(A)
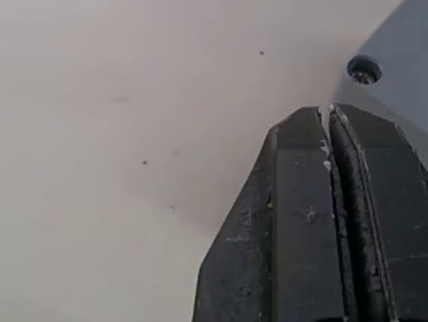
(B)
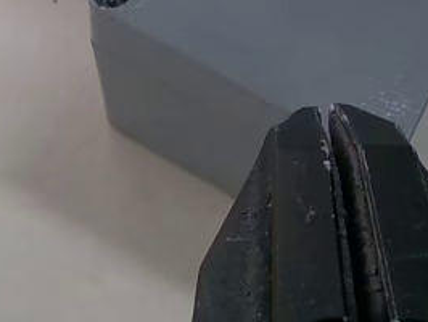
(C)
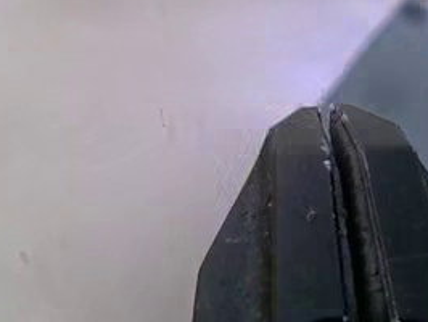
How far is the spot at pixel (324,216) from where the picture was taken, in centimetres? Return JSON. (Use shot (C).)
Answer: {"value_cm": 6.8}
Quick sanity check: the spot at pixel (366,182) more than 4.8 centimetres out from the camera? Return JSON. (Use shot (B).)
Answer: {"value": true}
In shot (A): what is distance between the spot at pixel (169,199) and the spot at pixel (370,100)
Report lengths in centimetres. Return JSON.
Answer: {"value_cm": 7.5}
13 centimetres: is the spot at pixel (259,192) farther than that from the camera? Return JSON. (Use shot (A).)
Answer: {"value": false}
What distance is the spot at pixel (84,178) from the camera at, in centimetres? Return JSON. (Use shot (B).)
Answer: {"value_cm": 18.4}
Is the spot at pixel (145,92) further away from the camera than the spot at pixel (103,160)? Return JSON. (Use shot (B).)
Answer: {"value": false}
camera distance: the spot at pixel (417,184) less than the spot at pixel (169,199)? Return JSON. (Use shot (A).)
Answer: {"value": true}
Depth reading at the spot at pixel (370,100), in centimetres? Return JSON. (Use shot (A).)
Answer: {"value_cm": 13.7}
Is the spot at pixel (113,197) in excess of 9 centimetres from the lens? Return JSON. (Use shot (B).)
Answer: {"value": true}
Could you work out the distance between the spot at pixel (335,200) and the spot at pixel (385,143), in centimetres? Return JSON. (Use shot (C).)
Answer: {"value_cm": 1.1}
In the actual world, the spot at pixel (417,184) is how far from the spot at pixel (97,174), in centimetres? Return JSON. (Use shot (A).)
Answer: {"value_cm": 13.5}
